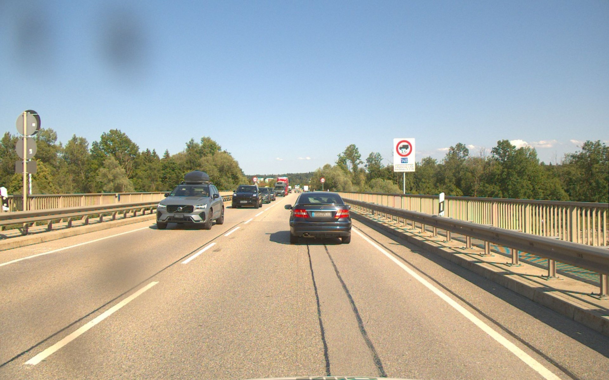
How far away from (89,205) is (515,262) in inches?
678

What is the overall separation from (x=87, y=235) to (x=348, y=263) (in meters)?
9.34

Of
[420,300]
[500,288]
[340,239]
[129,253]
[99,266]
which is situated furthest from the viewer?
[340,239]

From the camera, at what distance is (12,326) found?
18.6 ft

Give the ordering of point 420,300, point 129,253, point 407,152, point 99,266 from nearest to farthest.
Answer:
point 420,300 < point 99,266 < point 129,253 < point 407,152

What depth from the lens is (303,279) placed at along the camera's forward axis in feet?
28.9

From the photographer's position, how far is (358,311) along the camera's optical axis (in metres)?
6.61

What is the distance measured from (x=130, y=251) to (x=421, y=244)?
24.3ft

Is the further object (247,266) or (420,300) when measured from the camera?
(247,266)

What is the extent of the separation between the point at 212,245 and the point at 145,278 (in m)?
5.12

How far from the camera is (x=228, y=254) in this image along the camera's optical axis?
39.0 feet

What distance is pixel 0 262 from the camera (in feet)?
33.9

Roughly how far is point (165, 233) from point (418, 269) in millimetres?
10214

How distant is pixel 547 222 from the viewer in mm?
10326

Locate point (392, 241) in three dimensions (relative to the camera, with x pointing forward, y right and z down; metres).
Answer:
(15.18, 2.47, 1.55)

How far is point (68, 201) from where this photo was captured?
18.9 m

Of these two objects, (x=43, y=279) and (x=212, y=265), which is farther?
(x=212, y=265)

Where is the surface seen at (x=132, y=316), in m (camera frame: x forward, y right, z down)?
(6.11, -2.11, 1.47)

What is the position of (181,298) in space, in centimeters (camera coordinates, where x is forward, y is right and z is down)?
(721, -180, 150)

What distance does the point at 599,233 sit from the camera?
8.55m

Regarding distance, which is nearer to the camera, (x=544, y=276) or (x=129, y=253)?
(x=544, y=276)

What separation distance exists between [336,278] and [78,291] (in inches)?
161

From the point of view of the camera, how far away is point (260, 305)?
6.76m
